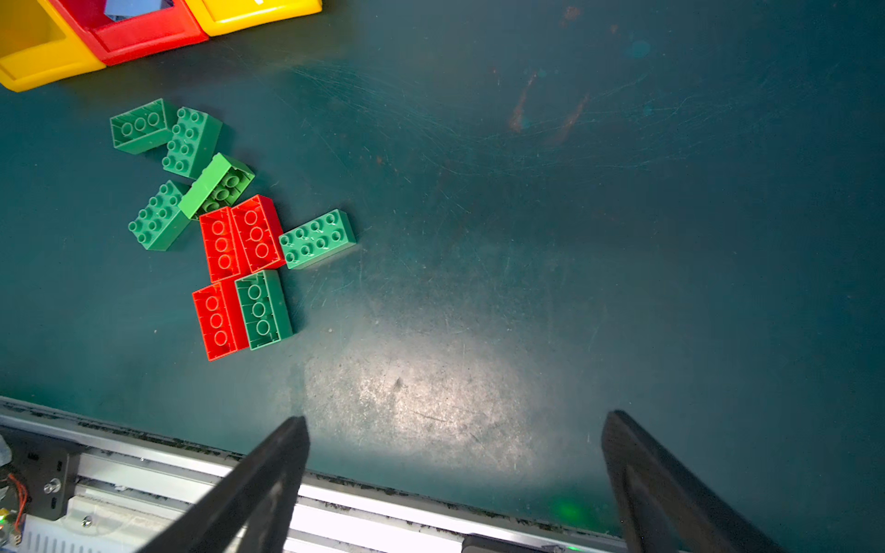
- From the camera's perspective, if the gripper moves sideways to knock the green lego at 324,237 aside, is the gripper side farthest from the green lego at 324,237 its left or right? Answer in JSON.
- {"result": "right"}
- To push the green brick at 259,291 toward the gripper, which side of it should your hand go on, left or right, as seen from the camera? Answer in JSON.
- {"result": "left"}
